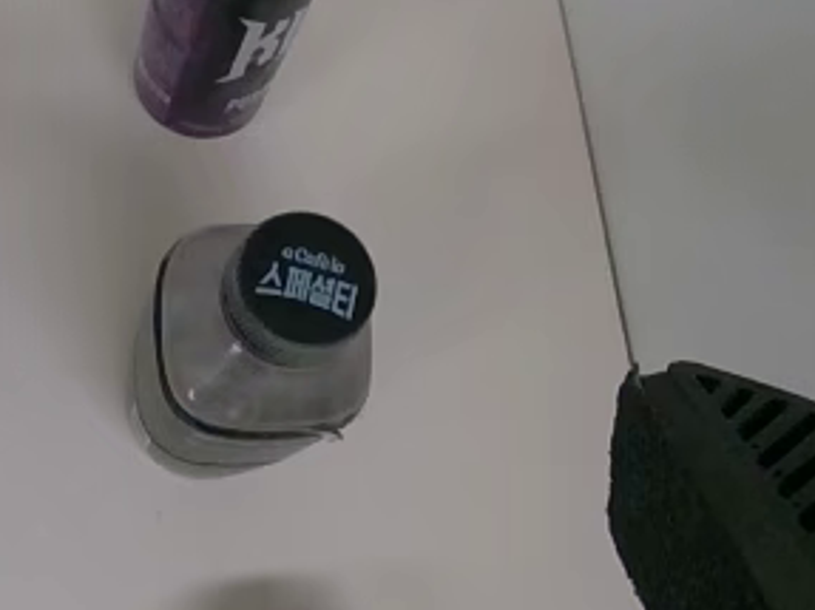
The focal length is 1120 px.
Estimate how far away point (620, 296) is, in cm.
51.6
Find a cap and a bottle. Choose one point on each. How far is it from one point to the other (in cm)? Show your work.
Cap: pixel (299, 273), depth: about 29.7 cm
Bottle: pixel (256, 341), depth: about 29.8 cm
Difference across the image: about 2.1 cm
Depth difference = 29.8 - 29.7 = 0.1 cm
Total distance = sqrt(difference across the image^2 + depth difference^2) = sqrt(2.1^2 + 0.1^2) = 2.1 cm
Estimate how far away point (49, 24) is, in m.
0.477
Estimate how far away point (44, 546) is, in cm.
41.9
